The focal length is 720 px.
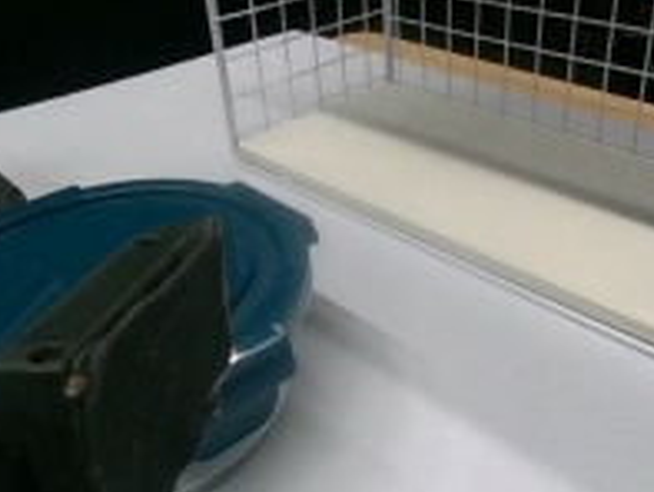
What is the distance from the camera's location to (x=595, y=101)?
0.521 meters

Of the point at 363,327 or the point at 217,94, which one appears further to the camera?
the point at 217,94

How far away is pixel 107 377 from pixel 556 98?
1.713ft

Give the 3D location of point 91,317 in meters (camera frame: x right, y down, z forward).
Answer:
(-0.023, 0.007, 0.075)

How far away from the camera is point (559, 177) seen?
1.371 feet

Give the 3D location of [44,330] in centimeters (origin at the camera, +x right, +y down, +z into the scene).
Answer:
(-2.7, 0.8, 7.4)

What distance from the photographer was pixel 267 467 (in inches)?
10.96

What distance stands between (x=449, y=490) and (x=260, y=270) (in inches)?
4.13

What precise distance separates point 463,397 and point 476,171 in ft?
0.585

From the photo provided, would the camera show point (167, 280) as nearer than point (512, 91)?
Yes

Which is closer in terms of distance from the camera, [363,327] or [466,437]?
[466,437]

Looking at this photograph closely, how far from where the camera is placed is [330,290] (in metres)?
0.370

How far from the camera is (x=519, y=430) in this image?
0.279 metres

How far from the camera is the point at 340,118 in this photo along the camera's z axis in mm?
518

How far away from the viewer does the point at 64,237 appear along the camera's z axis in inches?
11.85

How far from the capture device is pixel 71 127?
0.573 metres

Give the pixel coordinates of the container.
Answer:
(68, 277)

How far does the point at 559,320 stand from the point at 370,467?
12.0 centimetres
